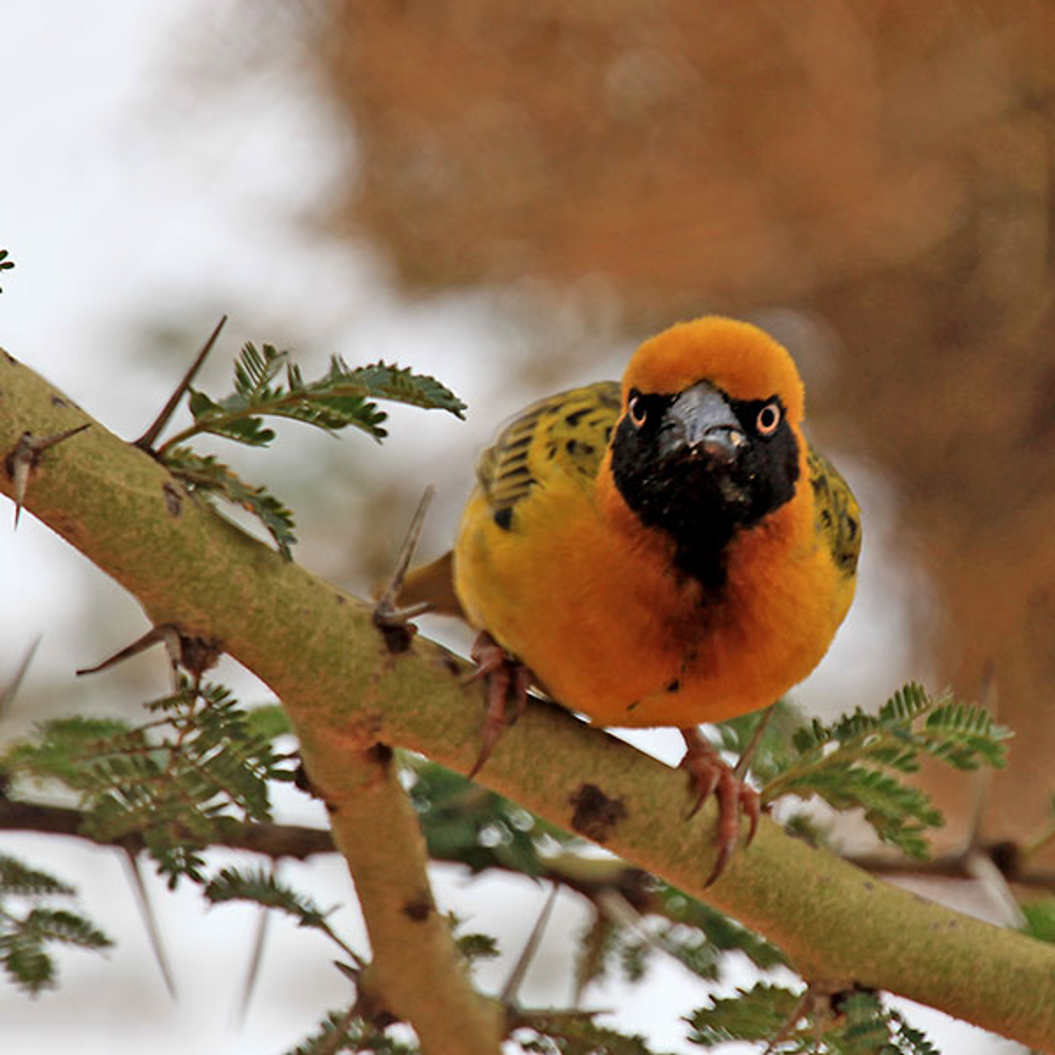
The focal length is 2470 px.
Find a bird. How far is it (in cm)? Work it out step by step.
Position in the image: (658, 549)
Opposite edges: (473, 771), (769, 338)
Size in pixels = sqrt((769 - 473)^2 + (771 - 338)^2) = 525 px
Physical size: about 7.2 cm
Distance = focal length * physical size / size in pixels = 2470 * 7.2 / 525 = 33.9 cm
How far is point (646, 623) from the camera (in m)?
0.334
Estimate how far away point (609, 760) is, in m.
0.288
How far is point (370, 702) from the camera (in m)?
0.268
